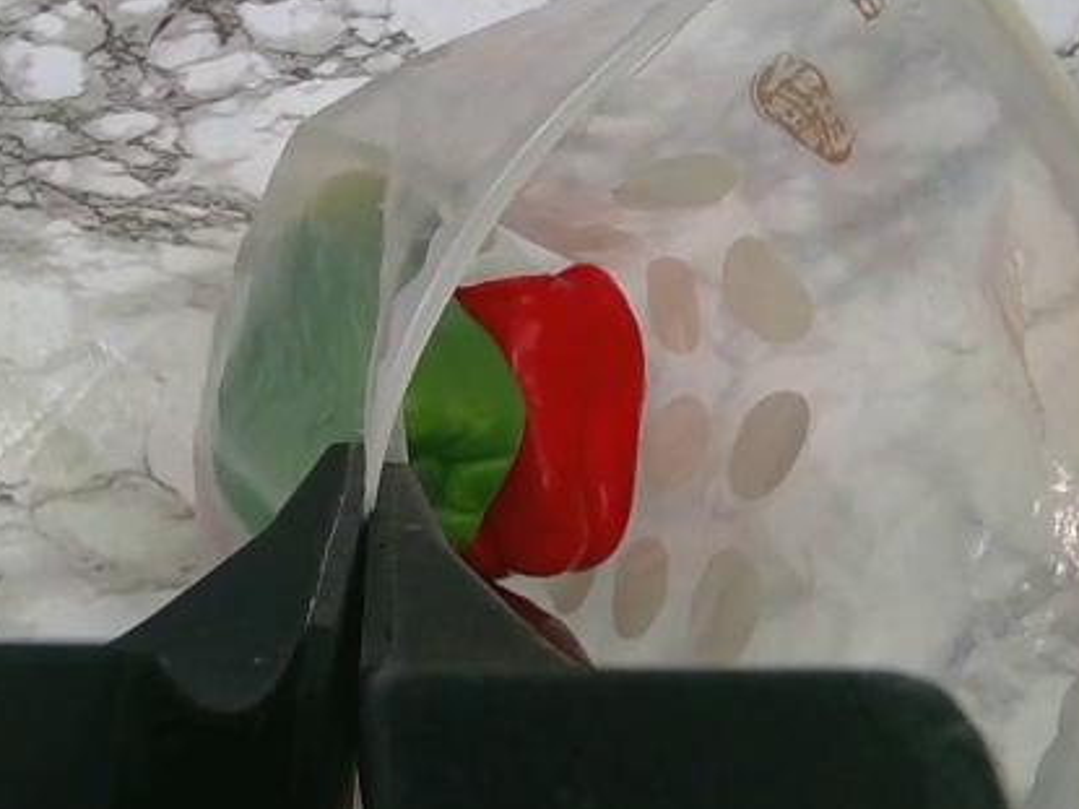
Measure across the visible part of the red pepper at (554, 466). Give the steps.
True span ≈ 7.6 cm
Opposite edges: (549, 277), (558, 574)
Apparent span = √((558 − 549)² + (574 − 277)²) = 297 px
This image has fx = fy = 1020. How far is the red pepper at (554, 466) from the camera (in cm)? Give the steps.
Depth = focal length × true span / apparent span = 1020 × 7.6 / 297 = 26.1 cm
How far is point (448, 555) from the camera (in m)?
0.10
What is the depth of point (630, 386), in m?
0.26
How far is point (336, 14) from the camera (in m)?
0.39
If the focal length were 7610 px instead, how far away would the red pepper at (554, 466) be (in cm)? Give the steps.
Depth = focal length × true span / apparent span = 7610 × 7.6 / 297 = 194.7 cm
